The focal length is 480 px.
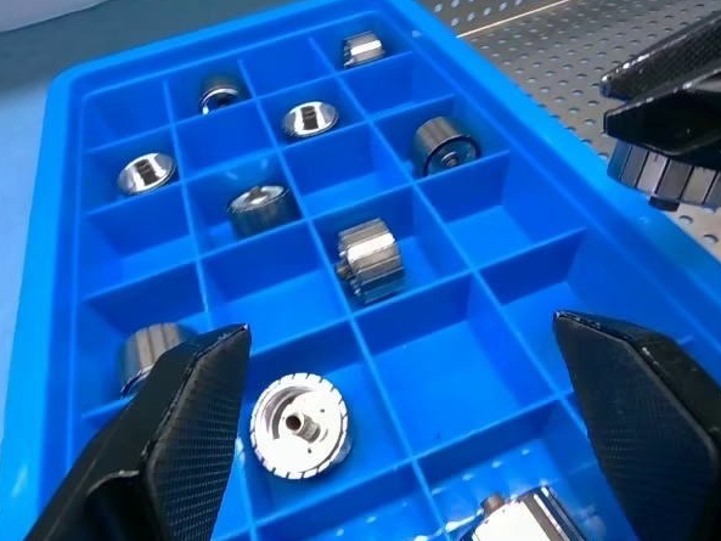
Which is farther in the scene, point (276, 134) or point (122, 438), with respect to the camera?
point (276, 134)

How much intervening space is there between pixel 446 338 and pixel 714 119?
0.13 metres

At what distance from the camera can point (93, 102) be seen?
0.28 m

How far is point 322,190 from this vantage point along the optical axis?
0.27 meters

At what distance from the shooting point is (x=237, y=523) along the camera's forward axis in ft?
0.58

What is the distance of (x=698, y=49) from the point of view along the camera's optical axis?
0.12m

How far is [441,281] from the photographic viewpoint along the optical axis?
19.1cm

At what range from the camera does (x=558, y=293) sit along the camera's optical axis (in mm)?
216

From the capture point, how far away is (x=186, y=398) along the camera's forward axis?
0.227 ft

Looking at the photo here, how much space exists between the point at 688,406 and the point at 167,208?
0.23m

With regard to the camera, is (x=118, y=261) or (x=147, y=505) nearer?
(x=147, y=505)

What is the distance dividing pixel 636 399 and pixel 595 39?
0.43 metres

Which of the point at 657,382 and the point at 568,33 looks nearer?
the point at 657,382

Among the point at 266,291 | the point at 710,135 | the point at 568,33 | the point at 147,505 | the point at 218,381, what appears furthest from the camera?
the point at 568,33

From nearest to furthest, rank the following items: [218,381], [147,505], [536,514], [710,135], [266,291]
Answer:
[147,505] → [218,381] → [710,135] → [536,514] → [266,291]

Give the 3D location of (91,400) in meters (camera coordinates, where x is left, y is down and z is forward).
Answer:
(0.097, 0.047, 0.172)

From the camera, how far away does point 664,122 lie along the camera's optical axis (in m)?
0.11

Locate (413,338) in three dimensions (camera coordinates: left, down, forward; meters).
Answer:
(-0.024, 0.030, 0.215)

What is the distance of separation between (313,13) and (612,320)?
0.889ft

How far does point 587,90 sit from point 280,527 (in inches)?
14.47

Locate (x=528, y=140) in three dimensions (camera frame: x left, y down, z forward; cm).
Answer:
(-7.2, -5.6, 20.7)

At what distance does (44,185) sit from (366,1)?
21.3cm

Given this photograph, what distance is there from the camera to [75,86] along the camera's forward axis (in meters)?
0.27
